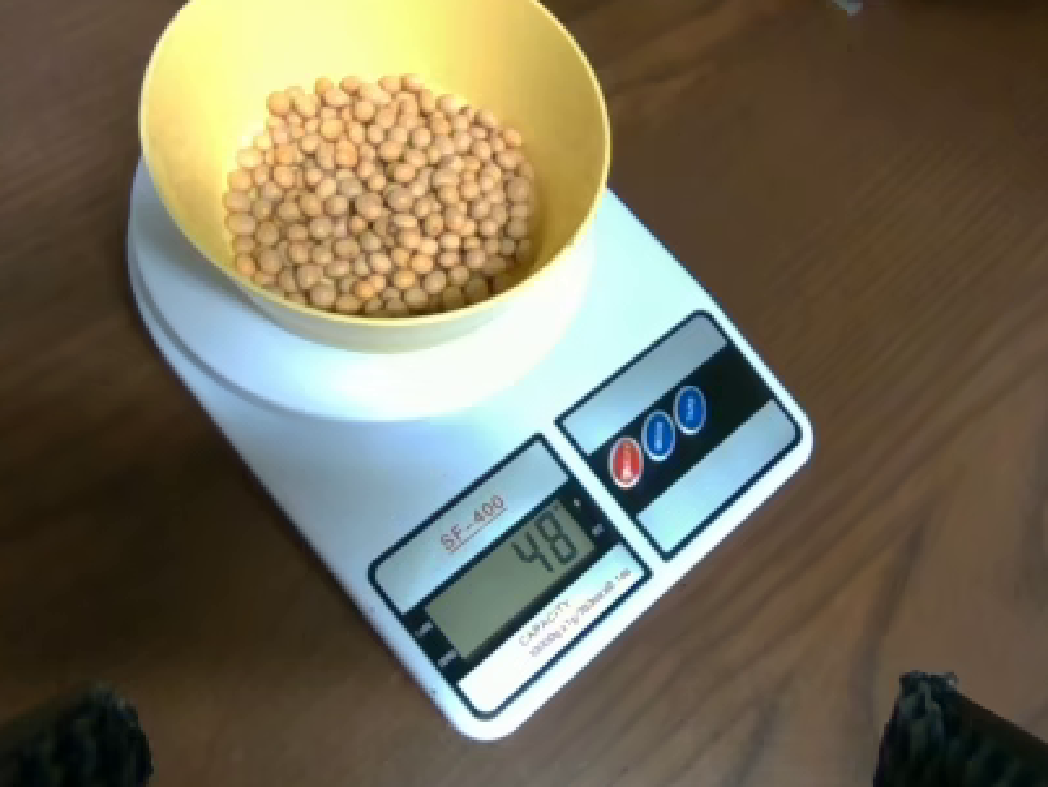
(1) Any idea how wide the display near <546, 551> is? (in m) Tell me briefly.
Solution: Best guess: 0.019 meters.
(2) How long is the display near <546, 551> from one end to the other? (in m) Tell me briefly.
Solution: About 0.051 meters.
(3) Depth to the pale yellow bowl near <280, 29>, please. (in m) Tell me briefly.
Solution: Close to 0.243 meters.
